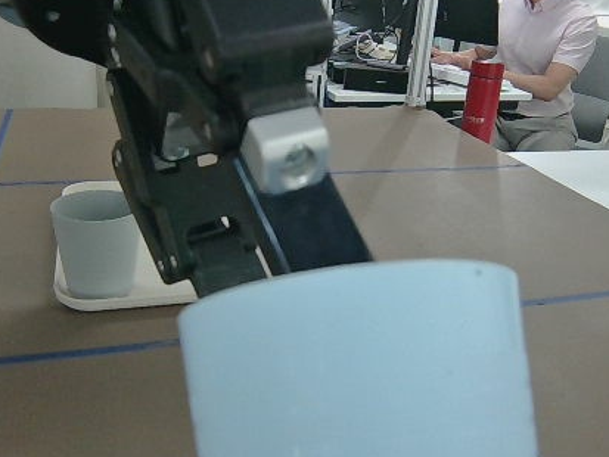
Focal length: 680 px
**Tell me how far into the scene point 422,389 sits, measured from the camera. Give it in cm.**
11.7

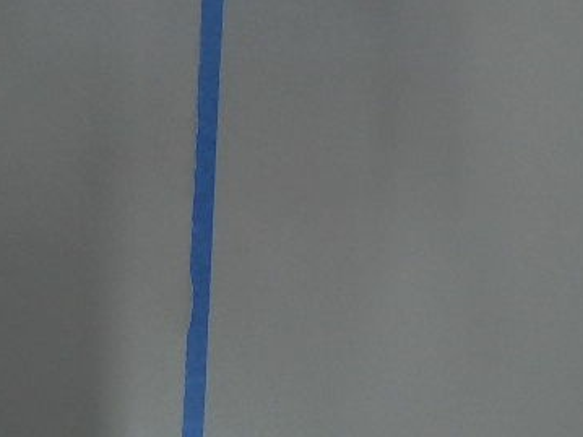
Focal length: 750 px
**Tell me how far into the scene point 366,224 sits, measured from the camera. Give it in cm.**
34.8

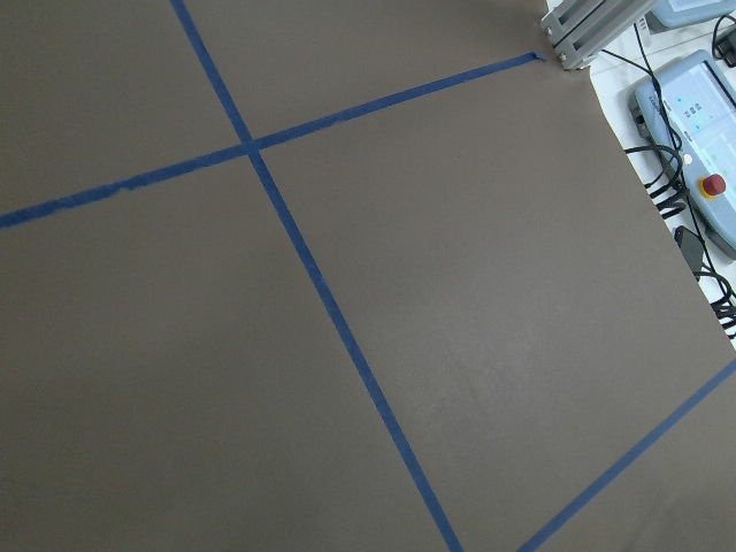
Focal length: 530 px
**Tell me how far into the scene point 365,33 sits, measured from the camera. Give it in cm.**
50.3

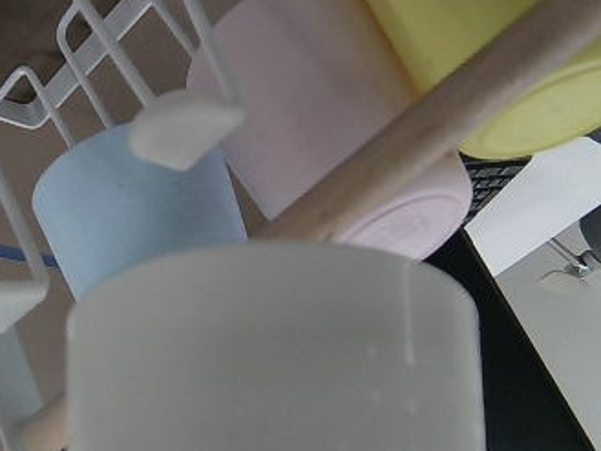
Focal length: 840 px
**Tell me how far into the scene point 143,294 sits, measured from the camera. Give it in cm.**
10.7

